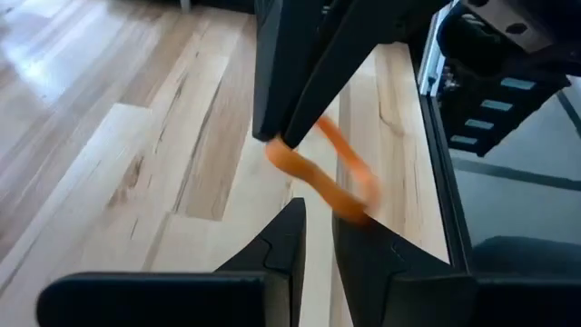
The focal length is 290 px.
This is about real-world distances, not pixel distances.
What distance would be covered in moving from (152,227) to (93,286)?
0.667 feet

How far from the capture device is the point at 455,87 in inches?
17.61

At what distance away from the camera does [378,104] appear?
0.328 metres

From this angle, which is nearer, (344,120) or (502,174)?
(344,120)

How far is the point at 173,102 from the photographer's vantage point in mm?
293

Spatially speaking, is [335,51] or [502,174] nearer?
[335,51]

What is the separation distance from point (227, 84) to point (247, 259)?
0.281 m

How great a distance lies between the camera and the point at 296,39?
0.068m

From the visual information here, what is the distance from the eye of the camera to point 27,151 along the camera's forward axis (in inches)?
9.51

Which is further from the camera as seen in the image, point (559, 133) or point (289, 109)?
point (559, 133)

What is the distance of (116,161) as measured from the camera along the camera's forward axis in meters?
0.247

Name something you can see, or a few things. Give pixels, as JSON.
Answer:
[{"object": "orange rubber band", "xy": [320, 174]}]

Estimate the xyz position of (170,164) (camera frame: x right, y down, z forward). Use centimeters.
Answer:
(-10.5, -0.1, 25.1)

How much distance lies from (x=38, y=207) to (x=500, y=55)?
306 mm

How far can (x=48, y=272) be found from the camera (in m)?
0.193

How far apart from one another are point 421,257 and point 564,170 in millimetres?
1952

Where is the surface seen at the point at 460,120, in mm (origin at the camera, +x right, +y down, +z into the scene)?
(280, -76, 487)

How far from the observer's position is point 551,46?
4.33 inches
